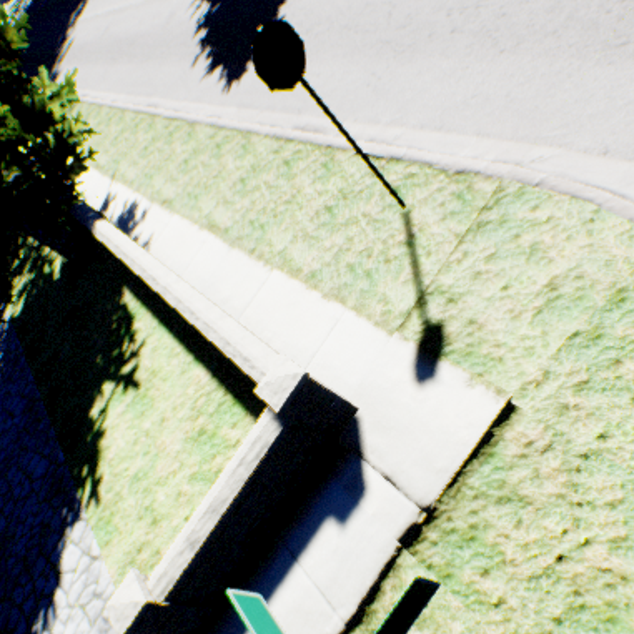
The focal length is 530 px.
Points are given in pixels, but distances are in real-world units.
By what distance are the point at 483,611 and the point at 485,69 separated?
20.2 feet

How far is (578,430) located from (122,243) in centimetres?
805

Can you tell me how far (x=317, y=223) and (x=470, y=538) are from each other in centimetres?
473

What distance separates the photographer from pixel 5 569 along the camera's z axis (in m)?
8.58

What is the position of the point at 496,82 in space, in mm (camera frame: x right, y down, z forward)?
(2136, -2695, 6581)

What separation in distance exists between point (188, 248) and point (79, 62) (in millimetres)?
20636

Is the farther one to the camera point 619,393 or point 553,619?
point 619,393

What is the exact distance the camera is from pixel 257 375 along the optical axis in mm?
5423

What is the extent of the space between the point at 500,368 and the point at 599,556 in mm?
1703

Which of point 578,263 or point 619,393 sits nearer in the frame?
point 619,393

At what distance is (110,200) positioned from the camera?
13.7 m

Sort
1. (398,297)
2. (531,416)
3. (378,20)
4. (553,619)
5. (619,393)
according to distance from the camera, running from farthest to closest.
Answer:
(378,20), (398,297), (531,416), (619,393), (553,619)

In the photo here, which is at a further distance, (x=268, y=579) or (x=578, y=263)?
(x=268, y=579)

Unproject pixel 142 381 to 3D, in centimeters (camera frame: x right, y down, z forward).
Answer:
(-275, 109, 864)

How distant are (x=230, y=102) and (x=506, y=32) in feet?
21.3

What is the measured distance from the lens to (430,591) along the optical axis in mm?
1715

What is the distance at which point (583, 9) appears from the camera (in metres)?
6.22

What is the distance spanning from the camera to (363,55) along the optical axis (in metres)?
9.07

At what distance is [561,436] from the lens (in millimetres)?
3793

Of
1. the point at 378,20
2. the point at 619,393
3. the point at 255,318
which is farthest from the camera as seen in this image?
the point at 378,20

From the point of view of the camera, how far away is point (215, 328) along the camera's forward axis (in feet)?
20.6

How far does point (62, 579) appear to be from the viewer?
291 inches

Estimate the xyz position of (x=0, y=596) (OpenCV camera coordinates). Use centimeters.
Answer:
(-499, 446, 827)
